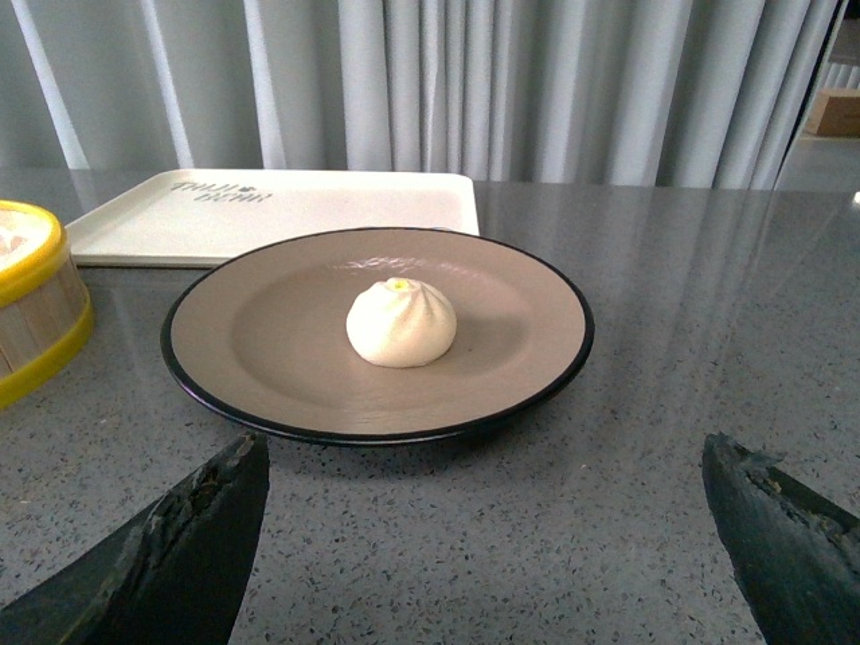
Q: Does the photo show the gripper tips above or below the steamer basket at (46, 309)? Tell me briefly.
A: In the photo, the gripper tips are below the steamer basket at (46, 309).
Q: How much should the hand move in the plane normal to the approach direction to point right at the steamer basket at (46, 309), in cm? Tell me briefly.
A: Move 23.0 cm to the left and 7.4 cm down.
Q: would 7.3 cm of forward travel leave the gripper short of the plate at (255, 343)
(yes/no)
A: Yes.
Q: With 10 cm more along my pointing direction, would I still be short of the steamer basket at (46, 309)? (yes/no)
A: Yes.
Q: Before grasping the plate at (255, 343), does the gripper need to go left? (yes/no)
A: Yes.
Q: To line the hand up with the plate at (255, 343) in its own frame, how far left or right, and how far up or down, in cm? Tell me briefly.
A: Shift 10.4 cm to the left and 8.3 cm down.
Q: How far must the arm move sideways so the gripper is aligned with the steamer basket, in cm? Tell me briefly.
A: 23.0 cm to the left, approximately.
